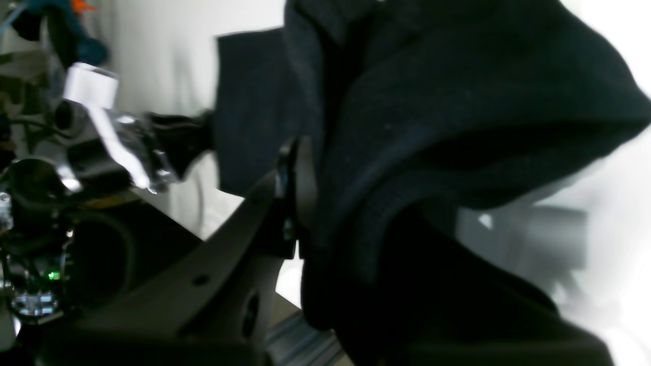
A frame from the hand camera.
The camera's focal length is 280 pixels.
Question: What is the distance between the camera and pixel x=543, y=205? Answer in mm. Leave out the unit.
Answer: 165

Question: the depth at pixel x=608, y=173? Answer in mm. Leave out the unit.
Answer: 146

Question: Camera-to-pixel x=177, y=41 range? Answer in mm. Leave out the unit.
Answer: 397

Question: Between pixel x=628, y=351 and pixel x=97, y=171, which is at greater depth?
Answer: pixel x=97, y=171

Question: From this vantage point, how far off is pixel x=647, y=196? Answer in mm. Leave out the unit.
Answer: 138

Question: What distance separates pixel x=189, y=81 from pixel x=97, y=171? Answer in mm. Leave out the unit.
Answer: 167

